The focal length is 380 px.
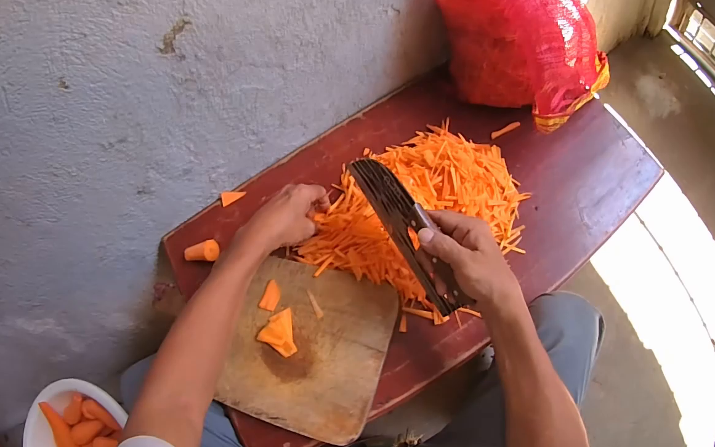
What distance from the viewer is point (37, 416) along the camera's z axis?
1.513 ft

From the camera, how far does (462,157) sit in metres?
0.522

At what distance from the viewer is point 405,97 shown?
0.671 meters

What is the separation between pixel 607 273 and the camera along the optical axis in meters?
0.885

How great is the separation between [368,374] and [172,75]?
0.472 meters

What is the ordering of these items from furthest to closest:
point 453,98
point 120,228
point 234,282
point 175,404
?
1. point 453,98
2. point 120,228
3. point 234,282
4. point 175,404

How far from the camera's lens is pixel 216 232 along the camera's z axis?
2.035 feet

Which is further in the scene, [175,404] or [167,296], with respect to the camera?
[167,296]

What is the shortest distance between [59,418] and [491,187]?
2.913ft

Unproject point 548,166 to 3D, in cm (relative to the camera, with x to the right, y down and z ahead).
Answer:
(33.2, -9.3, 58.6)

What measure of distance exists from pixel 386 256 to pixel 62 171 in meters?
0.481

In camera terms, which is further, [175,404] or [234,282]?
[234,282]

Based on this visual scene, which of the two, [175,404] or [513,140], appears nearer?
[175,404]

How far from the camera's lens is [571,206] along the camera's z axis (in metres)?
0.549

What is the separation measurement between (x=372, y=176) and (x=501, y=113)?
1.077 ft

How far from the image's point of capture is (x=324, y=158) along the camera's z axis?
64.1 cm

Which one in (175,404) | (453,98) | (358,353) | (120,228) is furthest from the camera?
(453,98)

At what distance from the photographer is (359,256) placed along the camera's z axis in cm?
52.3

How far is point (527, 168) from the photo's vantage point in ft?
1.927

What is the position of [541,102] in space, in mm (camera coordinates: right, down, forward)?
(291, -181, 515)

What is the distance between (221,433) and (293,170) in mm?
453

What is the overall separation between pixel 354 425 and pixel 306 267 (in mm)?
238

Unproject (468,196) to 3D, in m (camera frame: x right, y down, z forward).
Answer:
(0.157, -0.036, 0.514)
